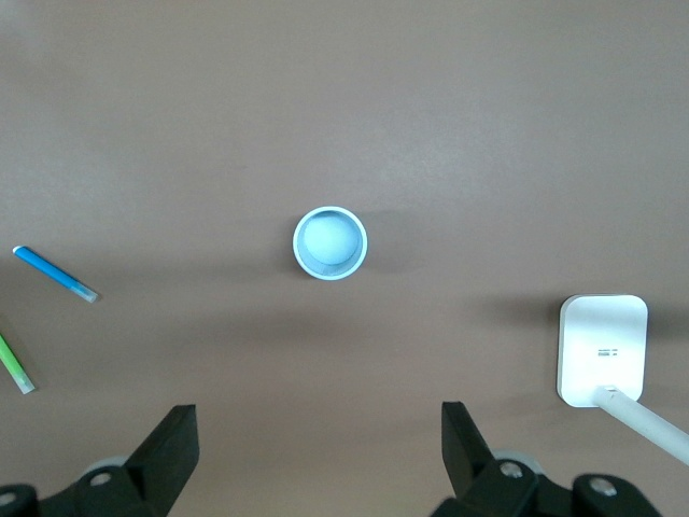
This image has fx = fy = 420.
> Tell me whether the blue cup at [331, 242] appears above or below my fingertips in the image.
above
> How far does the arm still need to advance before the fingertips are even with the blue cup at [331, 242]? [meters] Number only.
0.439
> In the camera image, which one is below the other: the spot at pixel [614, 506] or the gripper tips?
the spot at pixel [614, 506]
